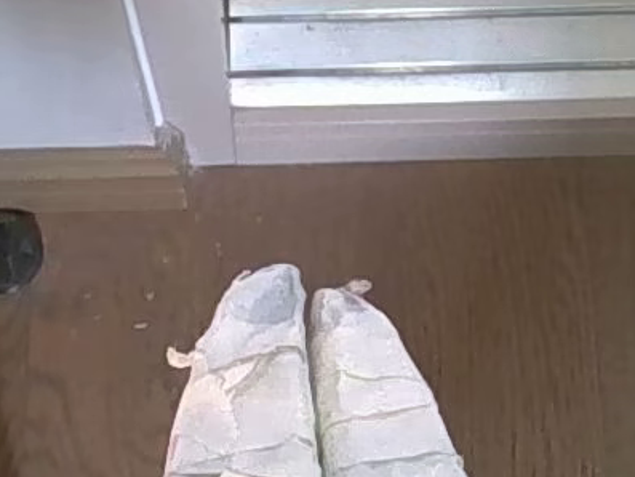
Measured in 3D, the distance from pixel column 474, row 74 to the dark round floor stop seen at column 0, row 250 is 349 millimetres.
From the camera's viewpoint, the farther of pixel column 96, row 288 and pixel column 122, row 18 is pixel column 96, row 288.
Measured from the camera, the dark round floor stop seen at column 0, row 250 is 732 millimetres away.
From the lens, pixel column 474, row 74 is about 722 millimetres away.
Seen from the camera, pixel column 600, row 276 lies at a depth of 751 millimetres.
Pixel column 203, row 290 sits 736 millimetres from the camera.
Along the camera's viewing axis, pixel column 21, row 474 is 680 millimetres out.
